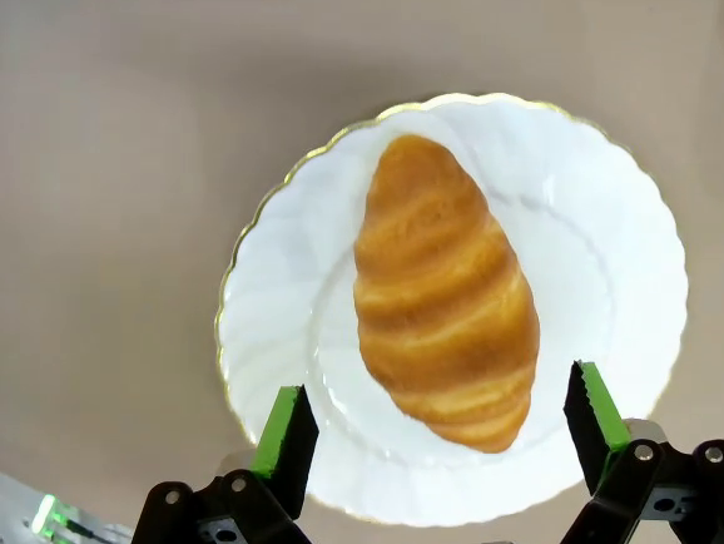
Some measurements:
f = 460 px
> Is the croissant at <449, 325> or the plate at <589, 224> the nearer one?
The croissant is nearer.
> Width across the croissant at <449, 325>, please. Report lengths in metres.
Roughly 0.065 metres.
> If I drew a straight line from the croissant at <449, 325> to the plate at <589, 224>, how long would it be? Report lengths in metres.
The distance is about 0.081 metres.
